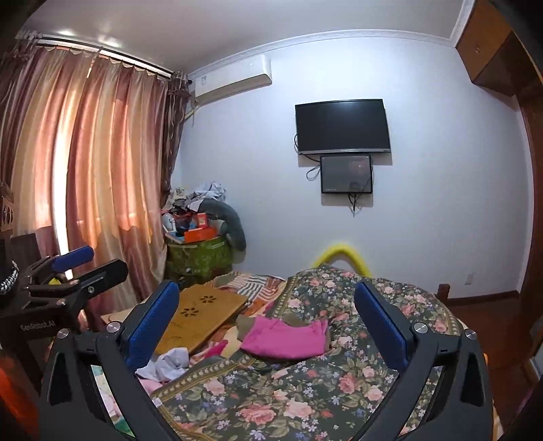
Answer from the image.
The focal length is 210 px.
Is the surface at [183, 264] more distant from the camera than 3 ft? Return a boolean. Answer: true
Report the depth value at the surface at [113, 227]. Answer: around 4.4 ft
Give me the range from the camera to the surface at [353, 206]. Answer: around 5.0 ft
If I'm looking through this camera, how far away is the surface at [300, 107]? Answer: around 5.0 ft
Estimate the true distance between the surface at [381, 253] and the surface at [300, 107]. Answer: around 4.5 ft
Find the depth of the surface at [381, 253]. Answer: around 4.9 ft
